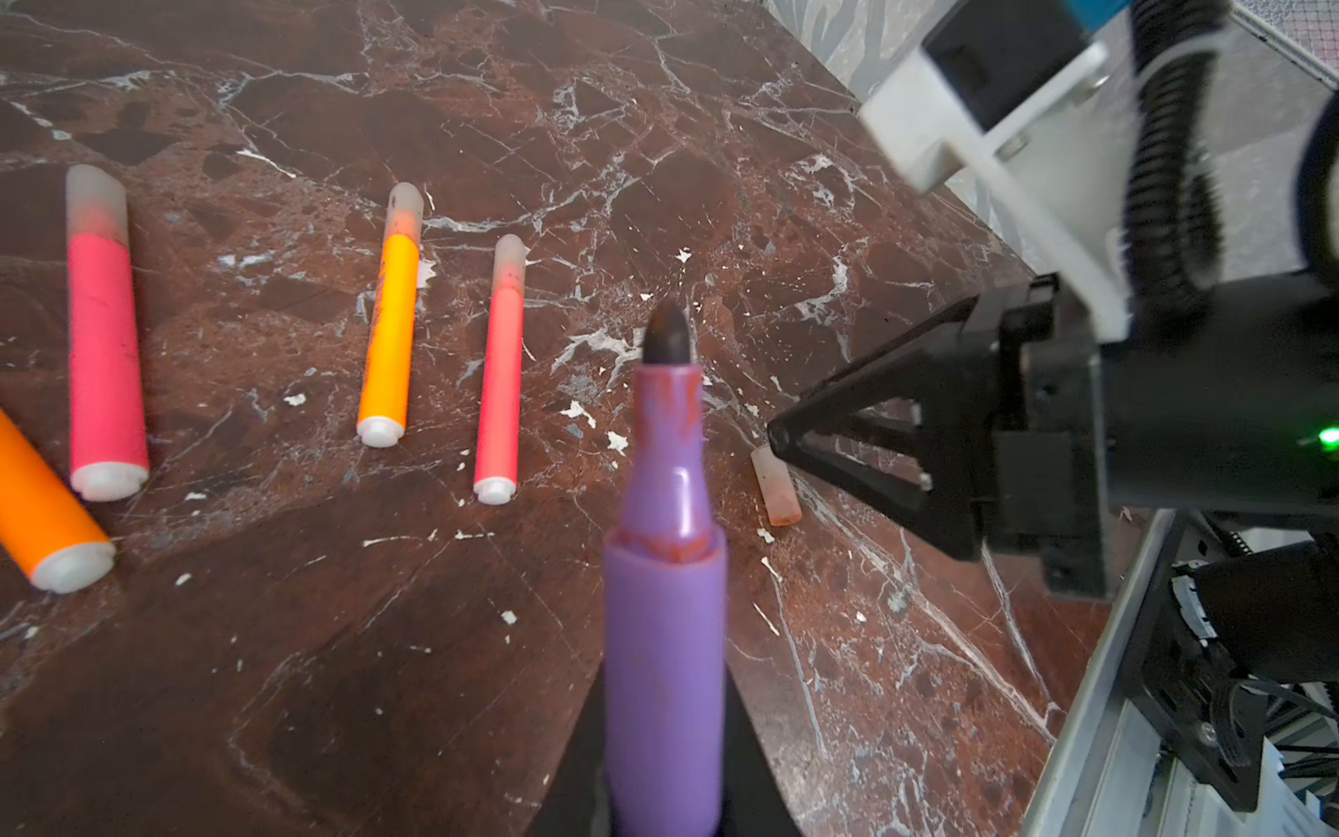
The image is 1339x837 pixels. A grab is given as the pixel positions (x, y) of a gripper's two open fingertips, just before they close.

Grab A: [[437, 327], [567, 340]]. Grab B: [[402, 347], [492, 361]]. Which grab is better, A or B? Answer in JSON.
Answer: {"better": "A", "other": "finger_hits_object"}

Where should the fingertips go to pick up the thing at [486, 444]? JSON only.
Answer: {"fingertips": [[460, 354], [544, 365]]}

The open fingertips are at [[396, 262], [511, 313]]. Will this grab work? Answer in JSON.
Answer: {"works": false, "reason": "finger_hits_object"}

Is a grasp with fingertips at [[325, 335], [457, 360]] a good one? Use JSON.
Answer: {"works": true}

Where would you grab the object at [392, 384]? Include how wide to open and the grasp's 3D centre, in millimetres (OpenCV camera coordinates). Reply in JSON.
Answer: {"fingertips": [[350, 305], [443, 313]], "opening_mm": 37, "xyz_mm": [-121, -45, 212]}

